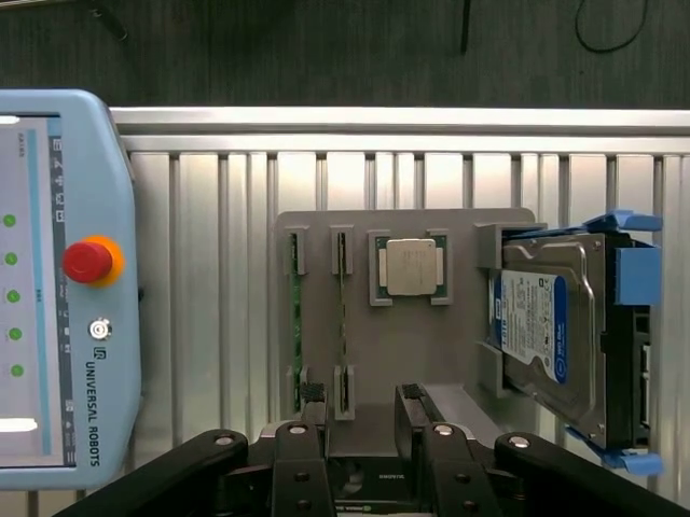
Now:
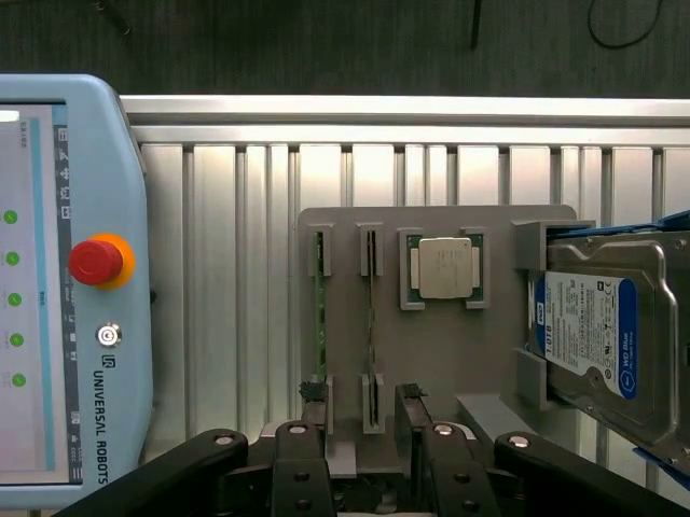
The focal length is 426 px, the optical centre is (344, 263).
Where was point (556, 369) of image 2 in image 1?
[510, 360]
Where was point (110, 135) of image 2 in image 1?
[101, 145]
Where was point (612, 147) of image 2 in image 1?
[569, 154]
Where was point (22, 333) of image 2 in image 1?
[20, 327]
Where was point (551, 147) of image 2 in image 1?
[512, 154]
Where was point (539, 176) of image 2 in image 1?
[501, 181]
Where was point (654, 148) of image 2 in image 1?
[608, 155]
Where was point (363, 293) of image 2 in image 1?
[335, 290]
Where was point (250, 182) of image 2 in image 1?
[232, 187]
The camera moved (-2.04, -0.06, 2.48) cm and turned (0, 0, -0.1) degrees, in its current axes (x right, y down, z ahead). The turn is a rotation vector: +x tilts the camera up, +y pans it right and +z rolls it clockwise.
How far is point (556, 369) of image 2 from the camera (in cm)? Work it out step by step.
Same point in image 1: (510, 360)
Lens distortion: small
Corrected for the turn = (510, 360) rotated by (0, 0, 0.1) degrees = (510, 360)
Disparity in x = 510 - 556 = -46 px
Pixels from centre = 510 - 344 = 166 px
Depth = (focal length * move right - pixels from centre * move ahead) / disparity = (426 * (-2.04) - 166 * 2.48) / (-46) = (-869.04 - 411.68) / (-46) = -1280.72 / (-46) = 27.8 cm
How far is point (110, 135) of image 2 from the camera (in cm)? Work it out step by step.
Same point in image 1: (101, 145)
Lens distortion: small
Corrected for the turn = (101, 145) rotated by (0, 0, 0.1) degrees = (101, 145)
Disparity in y = 145 - 135 = 10 px
Pixels from centre = 145 - 263 = -118 px
Depth = (focal length * move down - pixels from centre * move ahead) / disparity = (426 * (-0.06) - (-118) * 2.48) / 10 = (-25.56 - (-292.64)) / 10 = 267.08 / 10 = 26.7 cm
